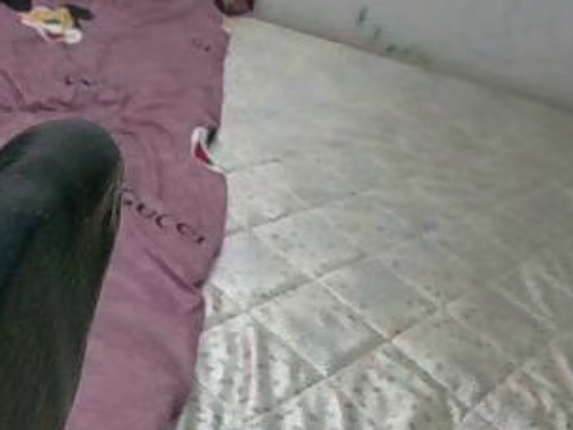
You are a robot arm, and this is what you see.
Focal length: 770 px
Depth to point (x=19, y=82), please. About 34.7 in
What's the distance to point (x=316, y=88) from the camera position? About 46.7 in
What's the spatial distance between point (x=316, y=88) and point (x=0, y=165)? About 44.1 in
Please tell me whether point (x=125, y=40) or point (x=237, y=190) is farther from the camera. Point (x=125, y=40)
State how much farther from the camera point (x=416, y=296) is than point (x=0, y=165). About 28.8 in
